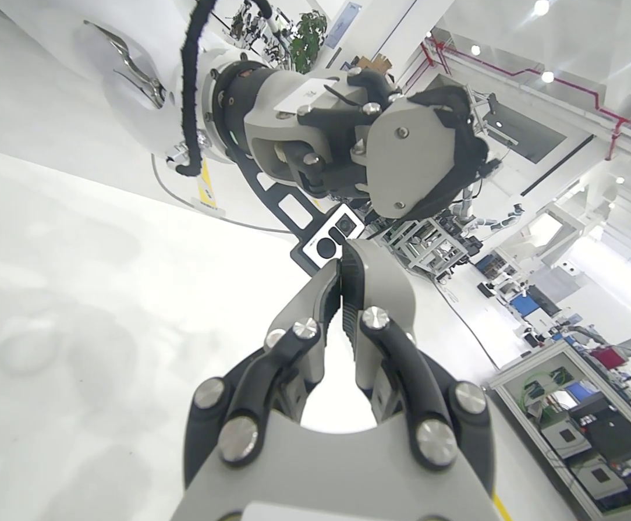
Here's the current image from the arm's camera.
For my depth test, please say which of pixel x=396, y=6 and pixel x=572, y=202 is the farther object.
pixel x=572, y=202
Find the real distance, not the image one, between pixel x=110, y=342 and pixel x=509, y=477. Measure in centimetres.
266 cm
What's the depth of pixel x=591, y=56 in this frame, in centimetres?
361 cm
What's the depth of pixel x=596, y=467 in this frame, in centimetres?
197 cm
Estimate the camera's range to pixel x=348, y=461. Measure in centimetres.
5 cm
